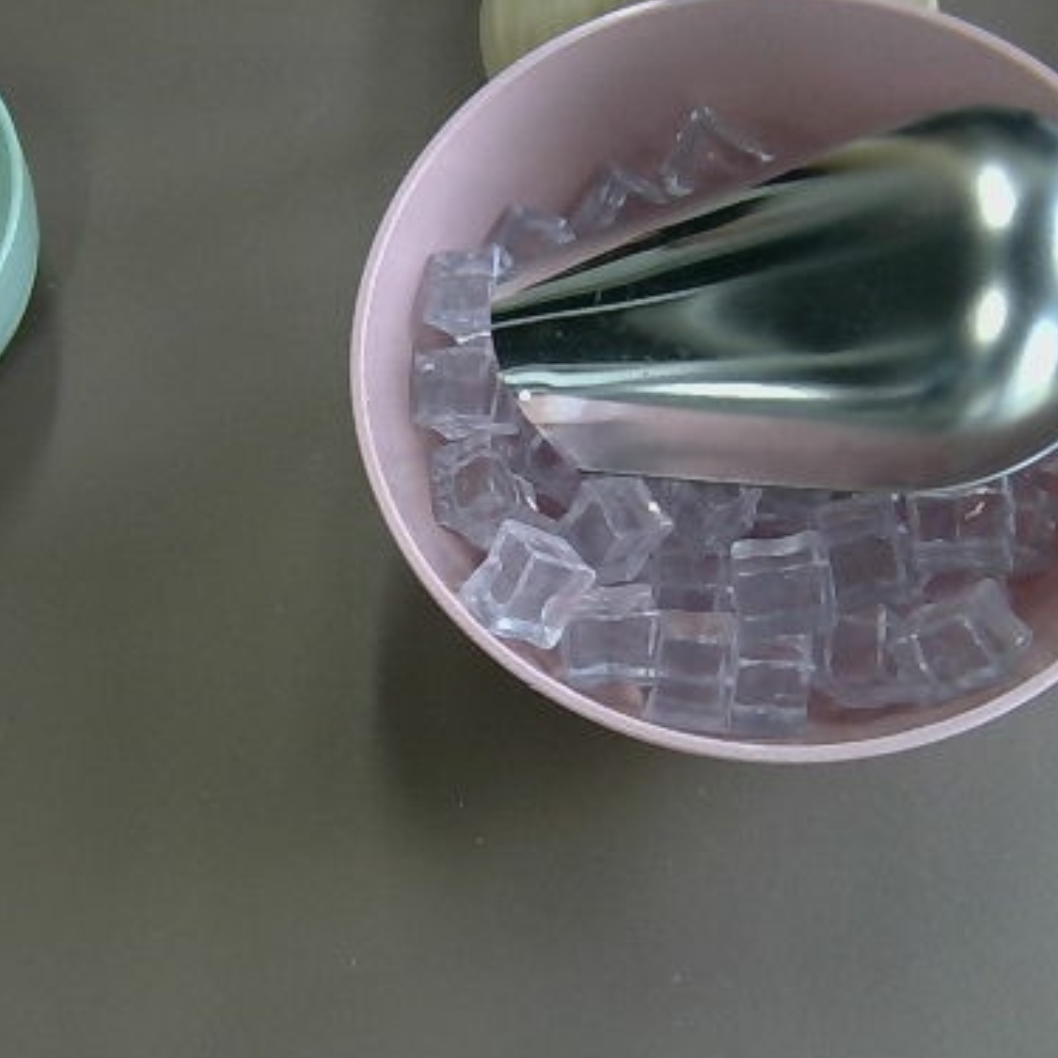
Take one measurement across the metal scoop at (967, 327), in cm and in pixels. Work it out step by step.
Physical span ~ 8.2 cm
Opposite edges: (886, 135), (1026, 465)
Span in pixels = sqrt((1026 - 886)**2 + (465 - 135)**2) = 358 px
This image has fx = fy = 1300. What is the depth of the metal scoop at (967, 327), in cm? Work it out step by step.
Depth = focal length * physical span / span in pixels = 1300 * 8.2 / 358 = 29.8 cm
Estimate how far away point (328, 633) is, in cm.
39.3
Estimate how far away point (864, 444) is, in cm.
30.2
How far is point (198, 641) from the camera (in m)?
0.396
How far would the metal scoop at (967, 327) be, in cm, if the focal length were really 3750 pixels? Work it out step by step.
Depth = focal length * physical span / span in pixels = 3750 * 8.2 / 358 = 85.9 cm
